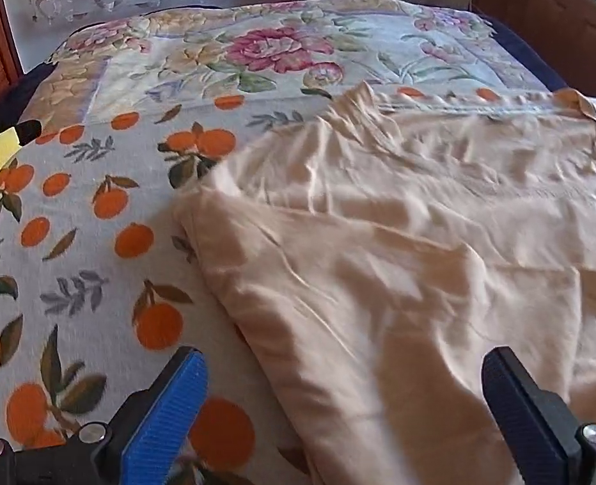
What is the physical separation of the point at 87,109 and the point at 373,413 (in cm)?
71.8

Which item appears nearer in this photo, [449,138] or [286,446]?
[286,446]

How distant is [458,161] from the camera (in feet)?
0.71

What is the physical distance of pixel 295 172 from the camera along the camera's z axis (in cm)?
20.1

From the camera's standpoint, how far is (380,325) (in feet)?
0.47

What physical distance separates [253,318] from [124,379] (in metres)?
0.06

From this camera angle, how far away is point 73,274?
6.59 inches

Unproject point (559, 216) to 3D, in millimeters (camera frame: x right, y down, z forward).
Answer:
(150, -16, 191)

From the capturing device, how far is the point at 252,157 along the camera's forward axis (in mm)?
210

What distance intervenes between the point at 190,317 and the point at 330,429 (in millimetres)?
74

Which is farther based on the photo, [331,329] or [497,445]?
[331,329]

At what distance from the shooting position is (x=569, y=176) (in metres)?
0.21

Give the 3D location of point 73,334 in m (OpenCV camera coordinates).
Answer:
(-0.099, 0.039, 0.149)

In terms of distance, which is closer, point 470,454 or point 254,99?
point 470,454

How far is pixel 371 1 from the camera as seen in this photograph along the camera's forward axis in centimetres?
111.0

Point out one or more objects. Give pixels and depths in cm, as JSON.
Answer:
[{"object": "floral quilt", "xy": [277, 45], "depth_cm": 89.3}, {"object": "orange-print blanket", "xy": [98, 230], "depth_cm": 18.3}, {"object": "peach T-shirt", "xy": [415, 256], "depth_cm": 16.1}]

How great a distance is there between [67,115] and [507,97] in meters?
0.68

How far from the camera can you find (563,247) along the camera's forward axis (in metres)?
0.18
